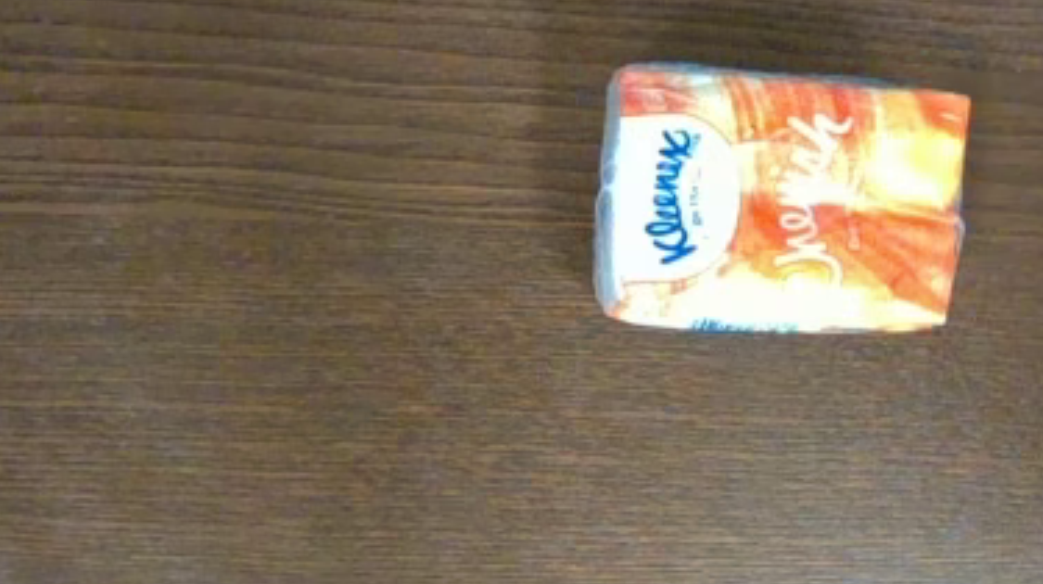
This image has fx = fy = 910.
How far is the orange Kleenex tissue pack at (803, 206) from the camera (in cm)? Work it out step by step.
True span ≈ 7.7 cm
Opposite edges: (602, 190), (960, 220)
Span in pixels = √((960 - 602)² + (220 - 190)²) = 359 px
Distance from the camera = focal length × true span / span in pixels = 910 × 7.7 / 359 = 19.5 cm
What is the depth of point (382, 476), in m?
0.214
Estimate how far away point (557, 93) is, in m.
0.208
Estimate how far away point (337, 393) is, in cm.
21.2
